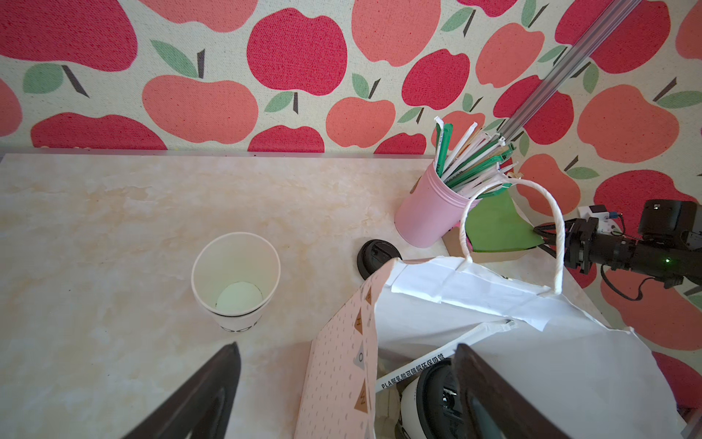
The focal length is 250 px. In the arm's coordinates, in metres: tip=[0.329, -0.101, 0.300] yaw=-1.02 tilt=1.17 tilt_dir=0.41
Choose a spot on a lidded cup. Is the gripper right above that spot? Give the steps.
Lidded cup: pixel (429, 398)
Going straight down, the gripper lands at: (276, 404)
Gap right in the picture ≈ 0.141 m
Gap up in the picture ≈ -0.001 m
Picture right, in the arm's axes = (cos(yaw), sin(yaw)) = (cos(-1.02), sin(-1.02)) = (0.523, -0.852)
Picture up, in the arm's axes = (-sin(yaw), cos(yaw)) = (0.852, 0.523)
Move = gap right * picture right + gap up * picture up = 0.141 * (0.523, -0.852) + (-0.001) * (0.852, 0.523) = (0.073, -0.121) m
New position = tip + move = (0.329, -0.101) + (0.073, -0.121) = (0.402, -0.222) m
Distance to move = sqrt(0.073^2 + (-0.121)^2) = 0.141 m
Lined up (within 0.02 m)? 0.141 >= 0.02, so no
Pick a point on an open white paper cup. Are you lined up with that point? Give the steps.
Open white paper cup: pixel (236, 278)
Going straight down, the gripper lands at: (276, 404)
Gap right in the picture ≈ -0.082 m
Gap up in the picture ≈ 0.132 m
Picture right, in the arm's axes = (cos(yaw), sin(yaw)) = (cos(-1.02), sin(-1.02)) = (0.523, -0.852)
Picture up, in the arm's axes = (-sin(yaw), cos(yaw)) = (0.852, 0.523)
Move = gap right * picture right + gap up * picture up = -0.082 * (0.523, -0.852) + 0.132 * (0.852, 0.523) = (0.070, 0.139) m
New position = tip + move = (0.329, -0.101) + (0.070, 0.139) = (0.399, 0.038) m
Distance to move = sqrt(0.070^2 + 0.139^2) = 0.156 m
Lined up (within 0.02 m)? 0.156 >= 0.02, so no
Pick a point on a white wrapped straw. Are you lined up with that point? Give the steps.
White wrapped straw: pixel (434, 357)
Going straight down, the gripper lands at: (276, 404)
Gap right in the picture ≈ 0.152 m
Gap up in the picture ≈ 0.033 m
Picture right, in the arm's axes = (cos(yaw), sin(yaw)) = (cos(-1.02), sin(-1.02)) = (0.523, -0.852)
Picture up, in the arm's axes = (-sin(yaw), cos(yaw)) = (0.852, 0.523)
Move = gap right * picture right + gap up * picture up = 0.152 * (0.523, -0.852) + 0.033 * (0.852, 0.523) = (0.108, -0.112) m
New position = tip + move = (0.329, -0.101) + (0.108, -0.112) = (0.437, -0.213) m
Distance to move = sqrt(0.108^2 + (-0.112)^2) = 0.156 m
Lined up (within 0.02 m)? 0.156 >= 0.02, so no
